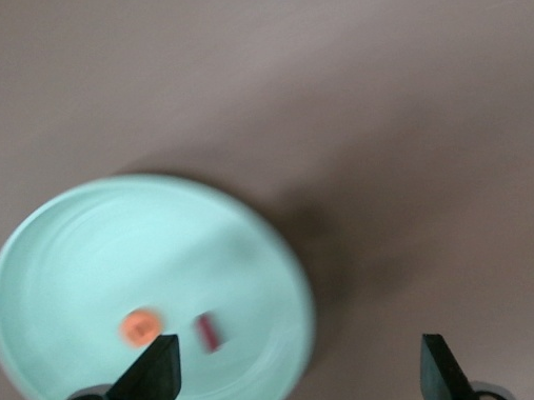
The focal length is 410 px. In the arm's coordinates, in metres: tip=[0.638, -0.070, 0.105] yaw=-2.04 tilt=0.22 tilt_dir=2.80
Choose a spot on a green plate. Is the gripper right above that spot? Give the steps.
Green plate: pixel (82, 247)
Where the gripper would land: (306, 231)
Gap right in the picture ≈ -0.144 m
Gap up in the picture ≈ -0.003 m
Picture right, in the arm's axes = (cos(yaw), sin(yaw)) = (cos(-2.04), sin(-2.04)) = (-0.452, -0.892)
Picture up, in the arm's axes = (-sin(yaw), cos(yaw)) = (0.892, -0.452)
Move = gap right * picture right + gap up * picture up = -0.144 * (-0.452, -0.892) + (-0.003) * (0.892, -0.452) = (0.062, 0.130) m
New position = tip + move = (0.638, -0.070) + (0.062, 0.130) = (0.700, 0.060) m
Distance to move = sqrt(0.062^2 + 0.130^2) = 0.144 m
Lined up (within 0.02 m)? 0.144 >= 0.02, so no
